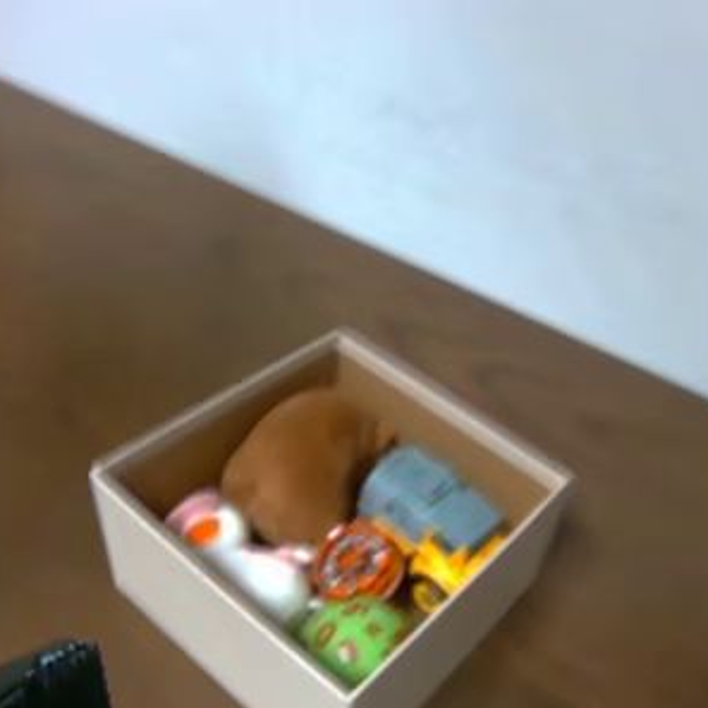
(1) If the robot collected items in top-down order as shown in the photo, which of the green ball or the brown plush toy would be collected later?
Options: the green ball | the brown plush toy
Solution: the green ball
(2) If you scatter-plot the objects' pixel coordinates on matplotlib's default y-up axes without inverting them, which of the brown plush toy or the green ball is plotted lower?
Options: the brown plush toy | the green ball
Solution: the brown plush toy
